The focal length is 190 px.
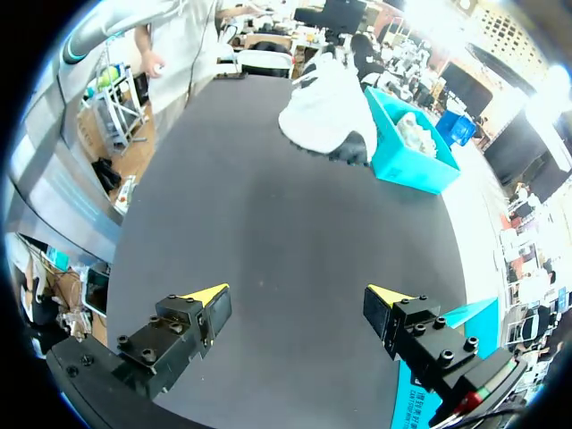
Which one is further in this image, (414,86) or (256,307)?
(414,86)

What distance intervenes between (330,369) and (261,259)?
0.829 feet

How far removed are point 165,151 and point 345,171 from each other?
506 millimetres

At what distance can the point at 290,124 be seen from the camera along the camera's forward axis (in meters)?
0.183

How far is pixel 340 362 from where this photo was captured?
0.903 ft

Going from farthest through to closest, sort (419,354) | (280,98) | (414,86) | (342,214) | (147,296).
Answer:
1. (414,86)
2. (280,98)
3. (342,214)
4. (147,296)
5. (419,354)

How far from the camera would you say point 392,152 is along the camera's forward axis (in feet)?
1.408

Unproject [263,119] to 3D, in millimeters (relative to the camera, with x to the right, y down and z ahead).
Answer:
(-112, -317, 526)

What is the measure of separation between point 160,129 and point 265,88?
1.963ft

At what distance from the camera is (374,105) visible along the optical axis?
50.8 cm

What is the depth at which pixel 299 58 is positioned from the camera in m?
2.339

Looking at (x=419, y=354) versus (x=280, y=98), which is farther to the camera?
(x=280, y=98)

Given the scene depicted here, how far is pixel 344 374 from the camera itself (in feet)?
0.862

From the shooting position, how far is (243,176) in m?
0.413

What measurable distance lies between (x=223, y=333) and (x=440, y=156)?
0.829m

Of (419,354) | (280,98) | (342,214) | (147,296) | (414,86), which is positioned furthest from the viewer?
(414,86)

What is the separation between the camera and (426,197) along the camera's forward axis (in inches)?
20.96

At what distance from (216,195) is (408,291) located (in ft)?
1.610

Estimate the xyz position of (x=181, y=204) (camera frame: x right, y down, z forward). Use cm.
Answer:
(-25.3, -3.4, 35.1)

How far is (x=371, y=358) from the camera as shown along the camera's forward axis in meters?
0.284

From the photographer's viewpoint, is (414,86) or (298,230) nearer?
(298,230)

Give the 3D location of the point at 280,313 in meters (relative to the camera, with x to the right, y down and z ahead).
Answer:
(-0.033, 0.165, 0.302)

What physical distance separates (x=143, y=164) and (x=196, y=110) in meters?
1.176
